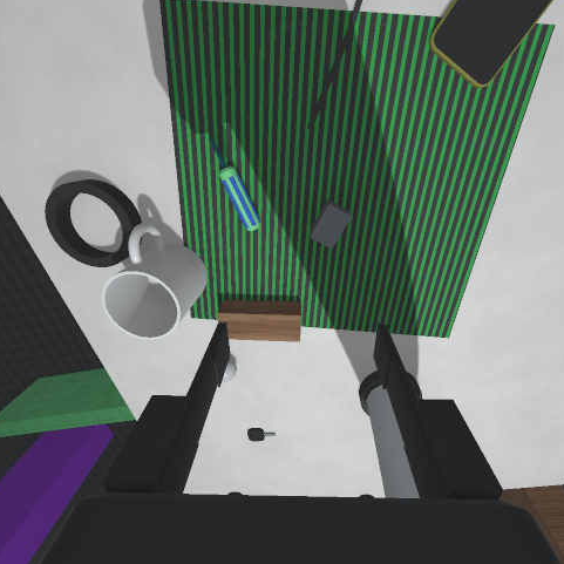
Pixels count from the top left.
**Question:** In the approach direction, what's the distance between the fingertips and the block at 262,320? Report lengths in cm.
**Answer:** 18 centimetres

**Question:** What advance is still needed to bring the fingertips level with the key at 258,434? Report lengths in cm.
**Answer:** 21 centimetres

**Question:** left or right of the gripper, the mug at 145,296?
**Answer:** left

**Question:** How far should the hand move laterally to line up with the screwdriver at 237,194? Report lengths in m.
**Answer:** 0.07 metres to the left

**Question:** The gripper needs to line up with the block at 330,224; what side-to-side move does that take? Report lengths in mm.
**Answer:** 30 millimetres to the right

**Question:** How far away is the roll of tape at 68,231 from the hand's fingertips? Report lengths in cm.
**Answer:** 35 centimetres

